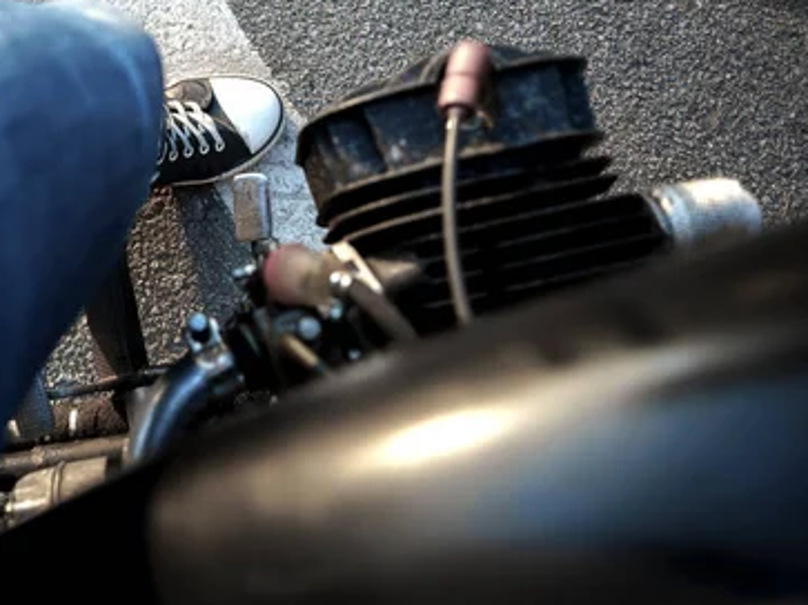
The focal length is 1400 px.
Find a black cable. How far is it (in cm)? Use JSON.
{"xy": [452, 216], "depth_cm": 79.8}
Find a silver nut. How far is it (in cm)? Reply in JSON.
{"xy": [706, 210], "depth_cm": 86.6}
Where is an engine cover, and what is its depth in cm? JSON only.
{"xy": [497, 187], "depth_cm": 85.2}
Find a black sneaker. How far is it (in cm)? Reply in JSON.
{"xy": [214, 130], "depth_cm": 130.5}
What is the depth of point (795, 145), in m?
1.32
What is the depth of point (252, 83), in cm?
134.7
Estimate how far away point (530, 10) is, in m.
1.37
